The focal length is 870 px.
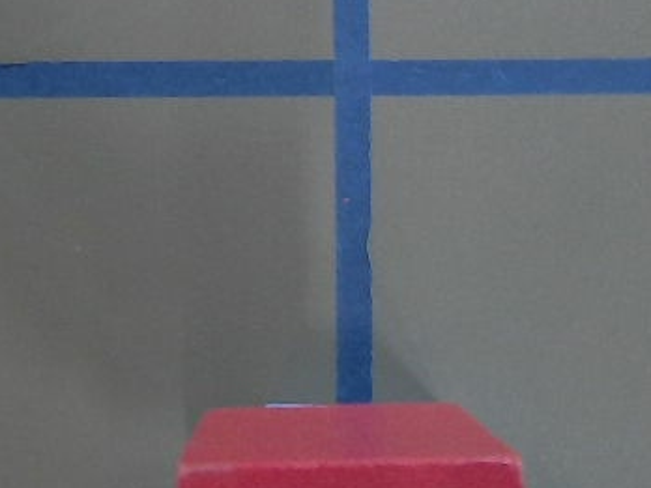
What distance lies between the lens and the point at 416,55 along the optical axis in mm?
239

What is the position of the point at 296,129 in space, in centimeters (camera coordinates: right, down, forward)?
(-0.8, -3.2, 23.8)

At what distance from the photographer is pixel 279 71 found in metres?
0.237

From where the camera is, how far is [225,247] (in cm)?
23.9

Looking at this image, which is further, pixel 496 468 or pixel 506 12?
pixel 506 12

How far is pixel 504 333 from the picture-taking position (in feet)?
0.808

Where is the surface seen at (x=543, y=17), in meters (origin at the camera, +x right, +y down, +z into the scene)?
(0.061, -0.063, 0.241)

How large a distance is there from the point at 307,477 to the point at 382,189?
4.24 inches

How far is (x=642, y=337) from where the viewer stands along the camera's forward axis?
0.817 feet

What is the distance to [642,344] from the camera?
0.249 meters

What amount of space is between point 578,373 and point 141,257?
4.94 inches

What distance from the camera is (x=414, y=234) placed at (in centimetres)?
24.3

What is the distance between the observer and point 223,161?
0.237 m

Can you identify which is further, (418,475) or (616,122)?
(616,122)

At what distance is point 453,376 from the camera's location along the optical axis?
0.808 ft

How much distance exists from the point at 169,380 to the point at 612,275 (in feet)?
0.414

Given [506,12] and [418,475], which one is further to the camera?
[506,12]

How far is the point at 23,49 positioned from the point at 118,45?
2.6 centimetres

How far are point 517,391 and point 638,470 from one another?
0.040 metres

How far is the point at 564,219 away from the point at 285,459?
12.6cm

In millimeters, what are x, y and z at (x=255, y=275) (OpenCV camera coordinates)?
(-19, 9, 240)
